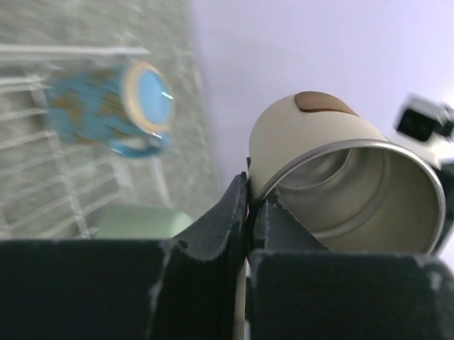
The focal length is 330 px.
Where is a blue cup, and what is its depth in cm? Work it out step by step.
Position in the image: (116, 107)
Opposite edges: (50, 122), (173, 105)
Span in pixels = sqrt((173 - 50)^2 + (122 - 105)^2) = 124 px
Real span ≈ 14.7 cm
Distance = focal length * real span / span in pixels = 330 * 14.7 / 124 = 39.1 cm
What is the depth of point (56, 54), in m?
0.444
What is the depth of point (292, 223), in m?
0.092
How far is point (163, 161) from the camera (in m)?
0.663
